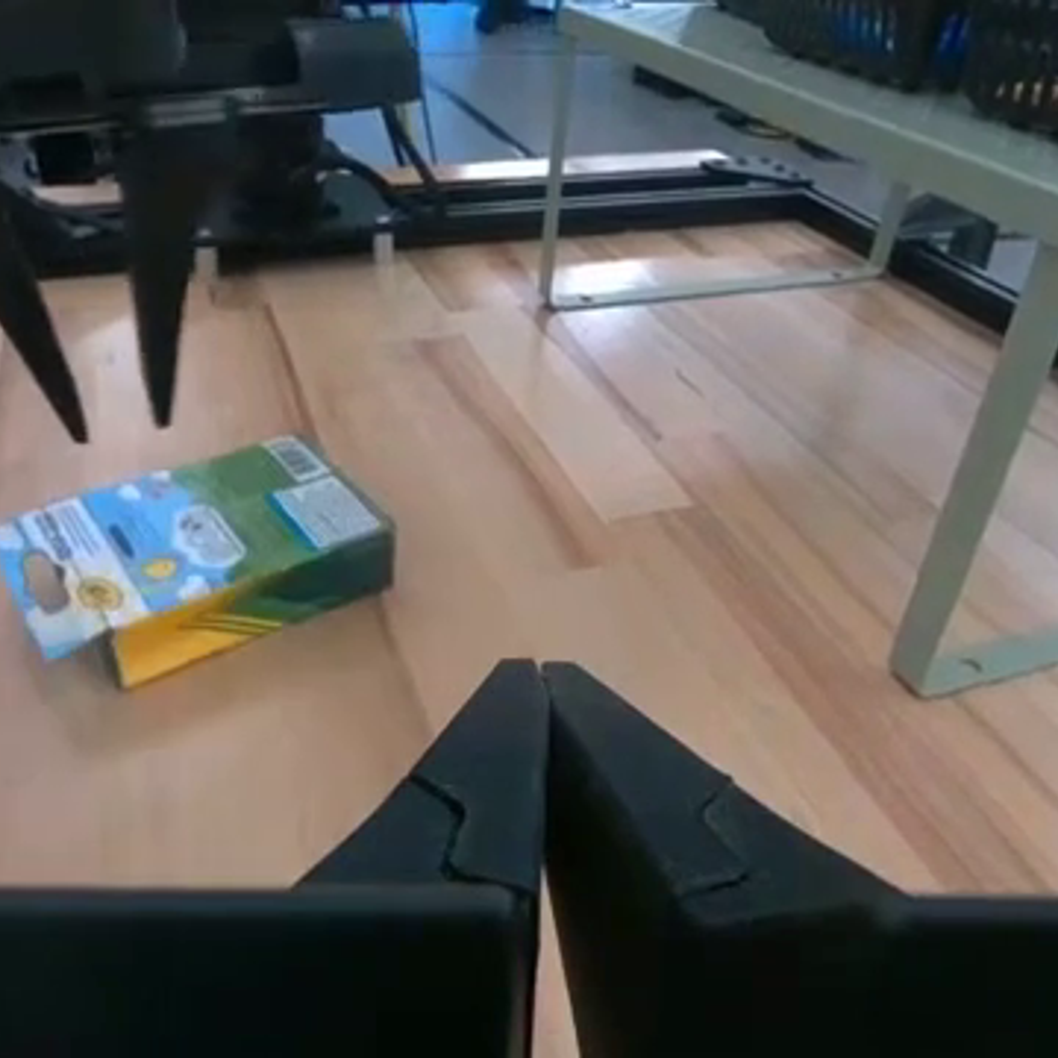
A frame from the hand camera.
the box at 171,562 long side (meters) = 0.112
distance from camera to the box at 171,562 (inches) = 11.6
